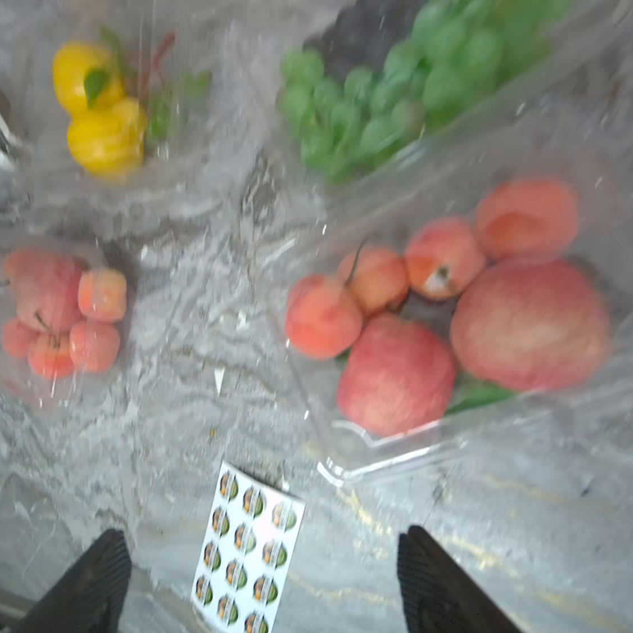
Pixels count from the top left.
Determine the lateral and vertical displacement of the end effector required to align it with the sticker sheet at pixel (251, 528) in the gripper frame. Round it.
The gripper should go 1 inch to the left and 7 inches down.
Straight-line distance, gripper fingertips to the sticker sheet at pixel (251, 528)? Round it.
Around 9 inches, I'd say.
